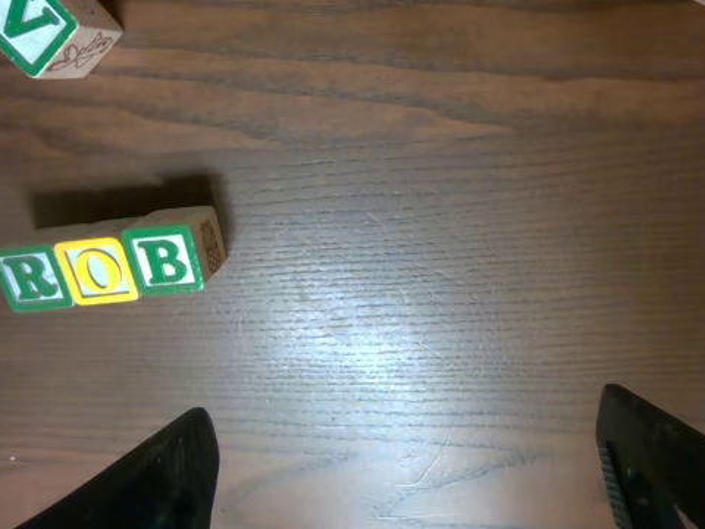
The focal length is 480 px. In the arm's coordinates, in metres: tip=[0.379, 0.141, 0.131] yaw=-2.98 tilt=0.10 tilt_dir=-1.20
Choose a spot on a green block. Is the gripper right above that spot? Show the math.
Green block: pixel (24, 265)
Going straight down, the gripper lands at: (398, 241)
Gap right in the image: about -0.160 m
Gap up in the image: about -0.003 m
Image right, in the arm's axes = (cos(yaw), sin(yaw)) = (cos(-2.98), sin(-2.98)) = (-0.987, -0.161)
Image up, in the arm's axes = (-sin(yaw), cos(yaw)) = (0.161, -0.987)
Move = gap right * image right + gap up * image up = -0.160 * (-0.987, -0.161) + (-0.003) * (0.161, -0.987) = (0.157, 0.029) m
Target = tip + move = (0.379, 0.141) + (0.157, 0.029) = (0.536, 0.170) m
Distance to move = sqrt(0.157^2 + 0.029^2) = 0.160 m
Lined up (within 0.02 m)? 0.160 >= 0.02, so no
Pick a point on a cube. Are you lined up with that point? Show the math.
Cube: pixel (53, 36)
Going straight down, the gripper lands at: (398, 241)
Gap right in the image: about -0.124 m
Gap up in the image: about 0.086 m
Image right, in the arm's axes = (cos(yaw), sin(yaw)) = (cos(-2.98), sin(-2.98)) = (-0.987, -0.161)
Image up, in the arm's axes = (-sin(yaw), cos(yaw)) = (0.161, -0.987)
Move = gap right * image right + gap up * image up = -0.124 * (-0.987, -0.161) + 0.086 * (0.161, -0.987) = (0.136, -0.065) m
Target = tip + move = (0.379, 0.141) + (0.136, -0.065) = (0.515, 0.076) m
Distance to move = sqrt(0.136^2 + (-0.065)^2) = 0.151 m
Lined up (within 0.02 m)? 0.151 >= 0.02, so no
